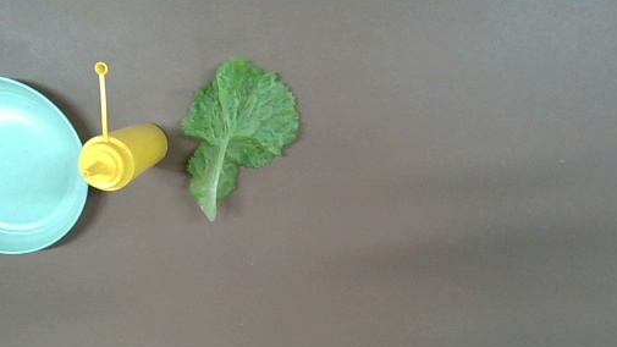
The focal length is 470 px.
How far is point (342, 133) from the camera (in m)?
0.533
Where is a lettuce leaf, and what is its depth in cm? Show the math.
Pixel: (243, 116)
Opposite edges: (188, 170), (280, 81)
Size in the image = √((280 − 188)² + (170 − 81)²) = 128 px
Actual size ≈ 14.0 cm
Distance = focal length × actual size / size in the image = 470 × 14.0 / 128 = 51.4 cm
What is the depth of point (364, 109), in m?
0.526
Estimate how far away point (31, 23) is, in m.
0.499
